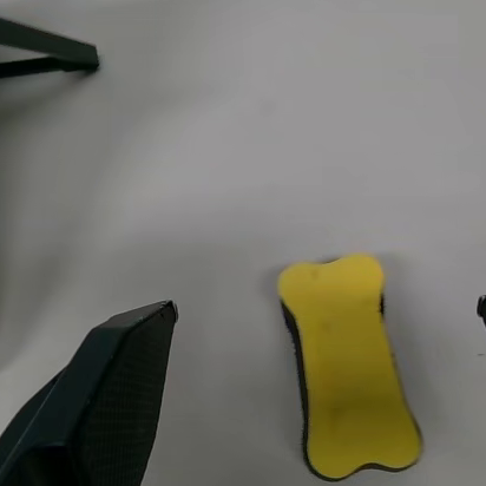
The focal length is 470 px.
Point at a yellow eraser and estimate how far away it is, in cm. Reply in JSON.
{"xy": [361, 426], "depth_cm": 13.6}
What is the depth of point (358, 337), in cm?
14.8
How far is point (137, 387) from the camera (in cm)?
7.8
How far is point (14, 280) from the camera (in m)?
0.18
